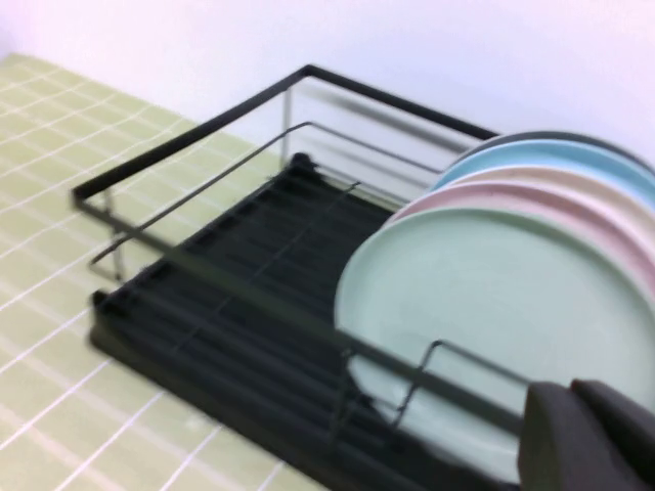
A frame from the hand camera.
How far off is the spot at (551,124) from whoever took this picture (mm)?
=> 518 mm
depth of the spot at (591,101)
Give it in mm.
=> 497 mm
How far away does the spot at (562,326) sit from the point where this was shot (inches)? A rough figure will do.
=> 13 in
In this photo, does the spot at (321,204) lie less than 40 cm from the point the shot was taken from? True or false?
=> False
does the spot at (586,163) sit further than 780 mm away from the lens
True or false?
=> False
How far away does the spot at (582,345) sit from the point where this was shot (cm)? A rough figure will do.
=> 34 cm
